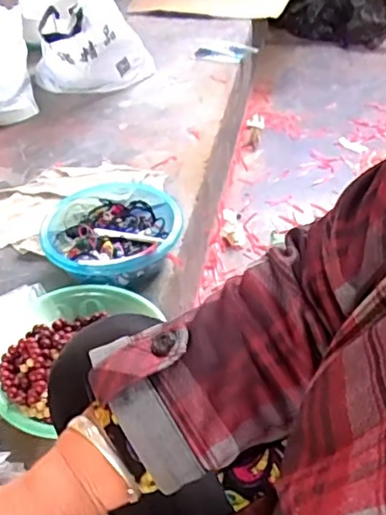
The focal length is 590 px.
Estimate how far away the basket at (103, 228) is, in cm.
98.1
